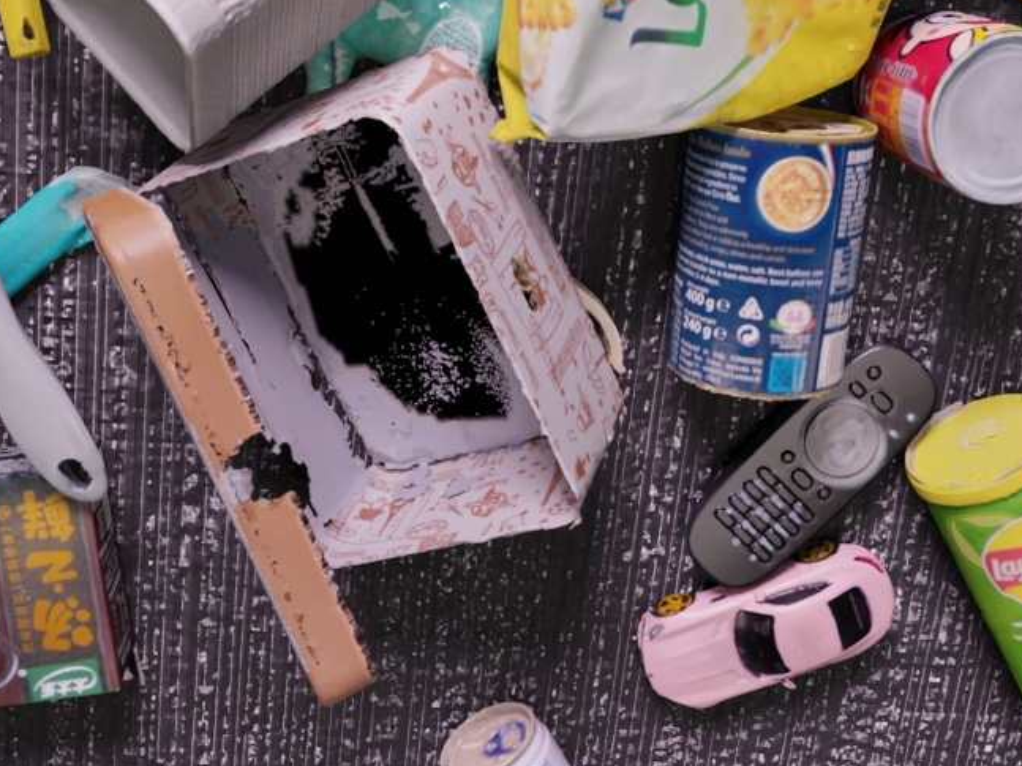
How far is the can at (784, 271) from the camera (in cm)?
59.9
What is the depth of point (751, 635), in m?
0.656
